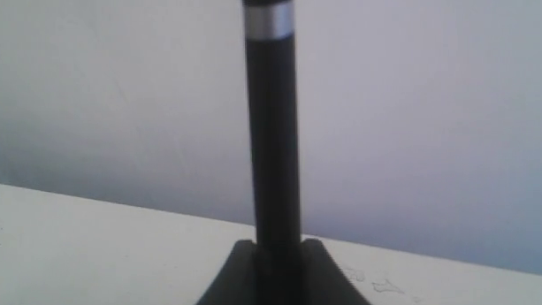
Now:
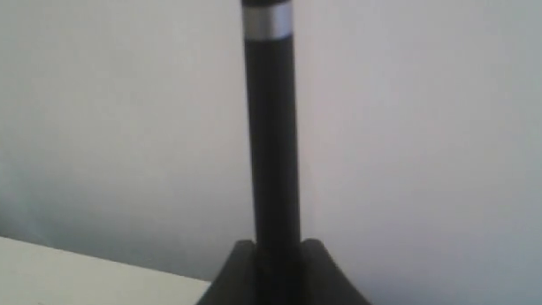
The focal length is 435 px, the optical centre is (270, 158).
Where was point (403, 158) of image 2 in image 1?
[381, 65]
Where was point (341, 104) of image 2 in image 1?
[312, 2]
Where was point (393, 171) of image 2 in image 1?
[370, 82]
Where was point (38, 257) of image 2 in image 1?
out of view
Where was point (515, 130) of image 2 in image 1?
[506, 23]
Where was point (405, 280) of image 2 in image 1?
[380, 206]
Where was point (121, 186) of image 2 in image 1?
[76, 117]
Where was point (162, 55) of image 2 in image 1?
out of view
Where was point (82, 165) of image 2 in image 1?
[32, 95]
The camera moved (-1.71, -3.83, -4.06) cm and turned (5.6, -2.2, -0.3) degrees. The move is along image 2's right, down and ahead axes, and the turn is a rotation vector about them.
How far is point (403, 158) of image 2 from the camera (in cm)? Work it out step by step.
Same point in image 1: (381, 65)
Lens distortion: small
Corrected for the turn = (381, 65) rotated by (-5.6, 2.2, 0.3) degrees = (397, 109)
Parallax in y = 109 − 158 = -49 px
Pixels from centre = 109 − 158 = -49 px
Depth = (focal length × move down − pixels from centre × move ahead) ÷ parallax = (435 × (-3.83) − (-49) × (-4.06)) ÷ (-49) = (-1666.05 − 198.94) ÷ (-49) = -1864.99 ÷ (-49) = 38.1 cm
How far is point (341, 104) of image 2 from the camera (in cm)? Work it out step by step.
Same point in image 1: (312, 2)
Lens distortion: small
Corrected for the turn = (312, 2) rotated by (-5.6, 2.2, 0.3) degrees = (328, 48)
Parallax in y = 48 − 104 = -56 px
Pixels from centre = 48 − 158 = -110 px
Depth = (focal length × move down − pixels from centre × move ahead) ÷ parallax = (435 × (-3.83) − (-110) × (-4.06)) ÷ (-56) = (-1666.05 − 446.6) ÷ (-56) = -2112.65 ÷ (-56) = 37.7 cm
